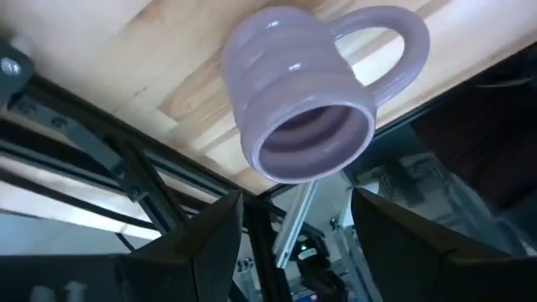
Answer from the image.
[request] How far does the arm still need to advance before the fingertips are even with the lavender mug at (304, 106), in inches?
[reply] The lavender mug at (304, 106) is 1.6in ahead.
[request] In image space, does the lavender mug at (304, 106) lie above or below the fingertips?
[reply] The lavender mug at (304, 106) appears above the fingertips in the photo.
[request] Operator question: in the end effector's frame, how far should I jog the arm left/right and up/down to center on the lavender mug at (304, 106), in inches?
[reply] Go 0.3in to the right and 1.2in up.
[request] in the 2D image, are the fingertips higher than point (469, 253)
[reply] Yes.
